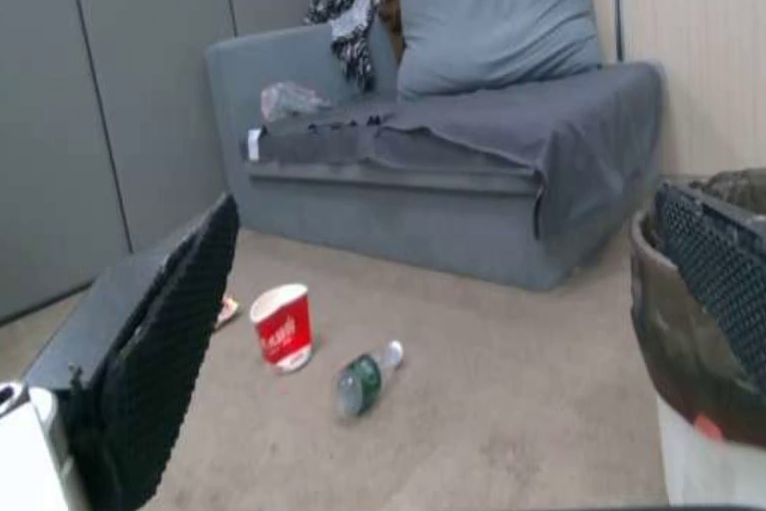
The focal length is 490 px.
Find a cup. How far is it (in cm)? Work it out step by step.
Pixel: (282, 327)
Endpoints: (257, 331), (310, 325)
Span in the image = sqrt((310 - 257)^2 + (331 - 325)^2) = 53 px
Physical span: about 10.0 cm
Distance = focal length * physical span / span in the image = 490 * 10.0 / 53 = 92.5 cm
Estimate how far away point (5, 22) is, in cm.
142.8
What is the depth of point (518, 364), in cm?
81.0
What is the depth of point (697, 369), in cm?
42.3
